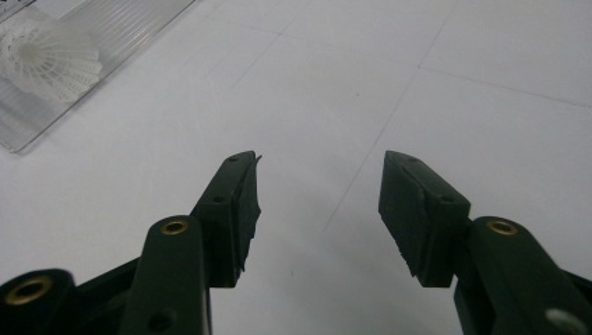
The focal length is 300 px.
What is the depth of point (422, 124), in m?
0.187
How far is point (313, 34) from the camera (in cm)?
25.3
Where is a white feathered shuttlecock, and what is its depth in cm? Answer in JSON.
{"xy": [50, 66], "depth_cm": 29.7}
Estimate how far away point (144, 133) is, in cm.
22.7
